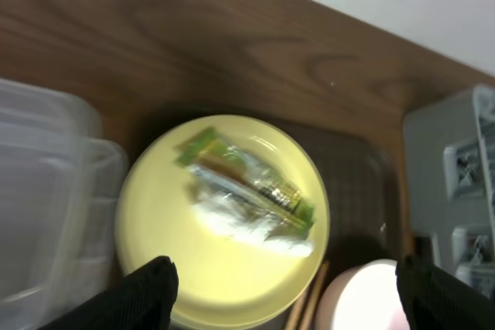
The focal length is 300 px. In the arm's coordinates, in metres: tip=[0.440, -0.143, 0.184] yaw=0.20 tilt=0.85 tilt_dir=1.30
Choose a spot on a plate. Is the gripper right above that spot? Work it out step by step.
Plate: pixel (242, 282)
Going straight down, the gripper lands at: (183, 257)
Gap right in the image: about 0.053 m
Gap up in the image: about -0.022 m
Image right, in the arm's axes = (cos(yaw), sin(yaw)) = (cos(0.20), sin(0.20)) = (0.980, 0.199)
Image up, in the arm's axes = (-sin(yaw), cos(yaw)) = (-0.199, 0.980)
Move = gap right * image right + gap up * image up = 0.053 * (0.980, 0.199) + (-0.022) * (-0.199, 0.980) = (0.056, -0.011) m
Goal = tip + move = (0.440, -0.143) + (0.056, -0.011) = (0.496, -0.154) m
Distance to move = sqrt(0.056^2 + (-0.011)^2) = 0.057 m
Lined up (within 0.02 m)? 0.057 >= 0.02, so no
